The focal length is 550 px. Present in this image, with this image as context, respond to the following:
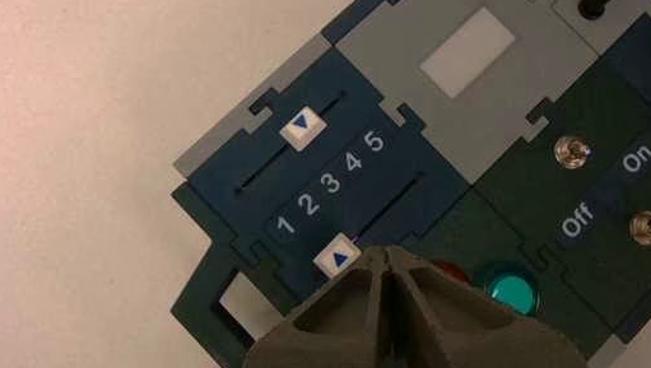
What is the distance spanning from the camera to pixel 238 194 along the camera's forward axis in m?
0.270

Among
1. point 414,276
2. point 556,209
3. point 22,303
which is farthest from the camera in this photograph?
point 22,303

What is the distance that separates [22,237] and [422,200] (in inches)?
9.93

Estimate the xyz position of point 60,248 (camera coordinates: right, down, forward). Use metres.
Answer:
(-0.165, 0.041, 0.353)

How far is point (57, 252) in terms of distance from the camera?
0.352 m

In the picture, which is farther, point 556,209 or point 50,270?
point 50,270

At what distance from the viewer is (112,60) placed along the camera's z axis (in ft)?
1.203

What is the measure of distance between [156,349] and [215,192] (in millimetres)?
134

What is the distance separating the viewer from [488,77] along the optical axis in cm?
27.9

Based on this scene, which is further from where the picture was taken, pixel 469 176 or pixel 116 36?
pixel 116 36

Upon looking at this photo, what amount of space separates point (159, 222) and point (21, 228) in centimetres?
8.6

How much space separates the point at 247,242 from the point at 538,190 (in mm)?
146

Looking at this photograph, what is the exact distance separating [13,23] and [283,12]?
17.8 centimetres

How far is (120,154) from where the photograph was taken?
360mm

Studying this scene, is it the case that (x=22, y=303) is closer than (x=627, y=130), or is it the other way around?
(x=627, y=130)

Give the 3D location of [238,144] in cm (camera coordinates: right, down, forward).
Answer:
(-4.2, -2.0, 27.3)

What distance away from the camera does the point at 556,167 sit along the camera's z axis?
274mm

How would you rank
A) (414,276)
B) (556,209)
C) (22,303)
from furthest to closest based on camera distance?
(22,303) > (556,209) > (414,276)

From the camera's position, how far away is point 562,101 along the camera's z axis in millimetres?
278

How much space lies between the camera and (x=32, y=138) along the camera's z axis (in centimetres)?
36.0

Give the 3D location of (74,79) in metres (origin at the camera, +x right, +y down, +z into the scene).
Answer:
(-0.163, -0.068, 0.365)

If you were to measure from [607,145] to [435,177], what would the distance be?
0.091 m

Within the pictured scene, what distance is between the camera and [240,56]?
1.207 ft
